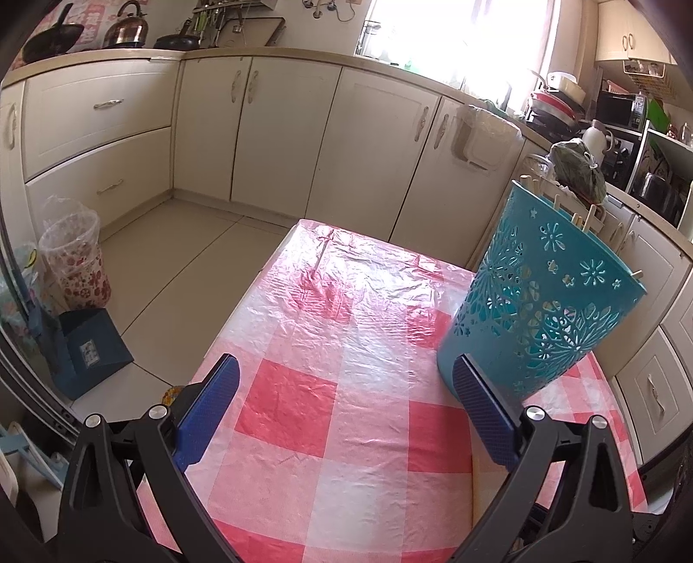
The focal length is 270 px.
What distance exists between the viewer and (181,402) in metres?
0.071

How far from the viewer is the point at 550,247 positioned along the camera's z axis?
11.1 centimetres

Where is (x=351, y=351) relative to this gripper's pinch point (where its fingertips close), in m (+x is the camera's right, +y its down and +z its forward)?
(0.006, 0.020, 0.071)

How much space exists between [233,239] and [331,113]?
62.3 centimetres

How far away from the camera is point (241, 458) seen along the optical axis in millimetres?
116

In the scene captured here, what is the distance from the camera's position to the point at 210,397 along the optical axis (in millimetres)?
80

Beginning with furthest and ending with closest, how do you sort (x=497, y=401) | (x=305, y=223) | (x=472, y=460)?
(x=305, y=223) → (x=472, y=460) → (x=497, y=401)

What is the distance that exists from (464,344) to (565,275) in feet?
0.314

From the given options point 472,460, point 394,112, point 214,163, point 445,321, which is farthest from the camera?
point 214,163

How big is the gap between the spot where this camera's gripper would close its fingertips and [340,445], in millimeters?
66

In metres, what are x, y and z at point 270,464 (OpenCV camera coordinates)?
(-0.041, 0.102, 0.119)

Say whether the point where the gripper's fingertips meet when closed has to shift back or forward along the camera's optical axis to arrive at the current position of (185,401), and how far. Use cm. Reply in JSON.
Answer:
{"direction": "back", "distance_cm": 5.9}

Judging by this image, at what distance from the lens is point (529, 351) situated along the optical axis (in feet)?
0.440

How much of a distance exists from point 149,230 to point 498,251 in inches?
48.14

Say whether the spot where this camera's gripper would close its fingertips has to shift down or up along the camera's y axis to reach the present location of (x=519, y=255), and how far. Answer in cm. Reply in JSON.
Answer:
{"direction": "up", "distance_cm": 5.0}

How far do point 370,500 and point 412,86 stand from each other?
1.042 meters

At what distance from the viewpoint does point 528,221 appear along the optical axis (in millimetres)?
124

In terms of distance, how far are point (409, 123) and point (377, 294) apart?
821 millimetres

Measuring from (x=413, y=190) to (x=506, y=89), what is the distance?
0.861 metres

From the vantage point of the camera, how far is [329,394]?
168 millimetres

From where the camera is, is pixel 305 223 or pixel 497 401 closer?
pixel 497 401

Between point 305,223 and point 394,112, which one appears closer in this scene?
point 305,223

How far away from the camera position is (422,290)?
291 millimetres

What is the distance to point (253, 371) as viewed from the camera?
6.39 inches

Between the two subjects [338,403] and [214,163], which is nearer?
[338,403]

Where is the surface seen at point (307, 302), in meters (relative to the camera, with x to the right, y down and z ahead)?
(-0.032, 0.018, 0.227)

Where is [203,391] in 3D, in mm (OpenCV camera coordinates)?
(-49, 38, 78)
